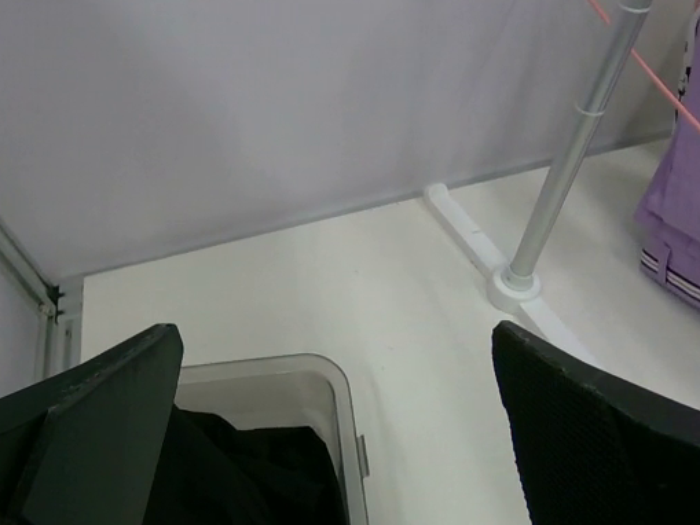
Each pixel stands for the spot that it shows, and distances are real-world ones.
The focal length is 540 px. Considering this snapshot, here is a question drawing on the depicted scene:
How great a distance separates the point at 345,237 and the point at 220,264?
16.7 centimetres

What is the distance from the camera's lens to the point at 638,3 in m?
0.378

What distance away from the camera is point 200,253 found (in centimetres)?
70.7

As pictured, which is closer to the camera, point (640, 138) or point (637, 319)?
point (637, 319)

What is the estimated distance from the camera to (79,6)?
0.472 m

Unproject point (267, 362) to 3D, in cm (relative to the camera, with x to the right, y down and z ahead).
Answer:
(-7.7, 9.3, 49.7)

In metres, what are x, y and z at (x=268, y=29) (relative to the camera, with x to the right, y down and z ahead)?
(-0.083, -0.236, 0.542)

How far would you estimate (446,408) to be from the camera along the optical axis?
1.821 ft

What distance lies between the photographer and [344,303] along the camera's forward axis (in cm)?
64.6

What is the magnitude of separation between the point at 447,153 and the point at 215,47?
13.66 inches

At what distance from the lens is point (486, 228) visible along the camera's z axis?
711 millimetres

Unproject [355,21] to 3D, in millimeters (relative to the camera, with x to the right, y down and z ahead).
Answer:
(5, -253, 565)

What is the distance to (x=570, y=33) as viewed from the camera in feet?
2.160

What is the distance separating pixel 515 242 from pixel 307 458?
0.380 metres

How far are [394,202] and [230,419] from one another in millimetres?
374

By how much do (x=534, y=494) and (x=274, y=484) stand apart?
38.7 centimetres

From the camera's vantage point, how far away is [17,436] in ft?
0.243

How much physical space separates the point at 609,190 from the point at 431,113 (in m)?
0.275

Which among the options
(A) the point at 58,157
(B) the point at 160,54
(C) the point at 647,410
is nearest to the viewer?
(C) the point at 647,410

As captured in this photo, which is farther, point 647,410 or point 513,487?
point 513,487

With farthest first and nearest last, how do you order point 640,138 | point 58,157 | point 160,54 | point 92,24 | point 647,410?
point 640,138
point 58,157
point 160,54
point 92,24
point 647,410

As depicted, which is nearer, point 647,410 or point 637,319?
point 647,410

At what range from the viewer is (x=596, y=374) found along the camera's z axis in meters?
0.105
